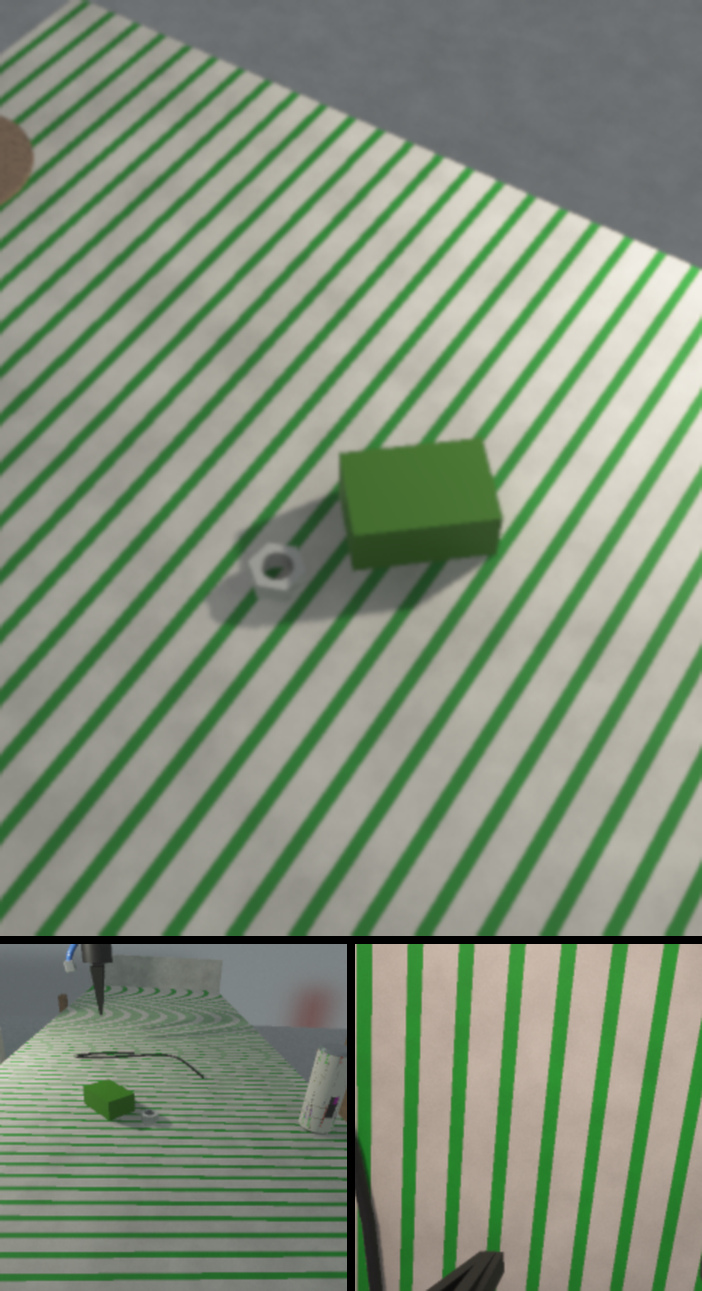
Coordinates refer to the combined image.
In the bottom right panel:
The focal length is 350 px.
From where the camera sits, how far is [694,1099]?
0.155 meters

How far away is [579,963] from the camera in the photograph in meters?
0.158

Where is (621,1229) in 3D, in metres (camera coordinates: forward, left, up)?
(0.178, -0.050, -0.059)

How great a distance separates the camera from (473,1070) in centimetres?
18.1

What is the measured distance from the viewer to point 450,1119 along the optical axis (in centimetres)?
19.0

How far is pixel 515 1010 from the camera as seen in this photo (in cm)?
17.0

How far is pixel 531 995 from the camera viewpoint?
0.547 ft

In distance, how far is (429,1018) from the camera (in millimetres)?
182

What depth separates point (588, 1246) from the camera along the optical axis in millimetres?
184

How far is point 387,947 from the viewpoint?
18.0cm
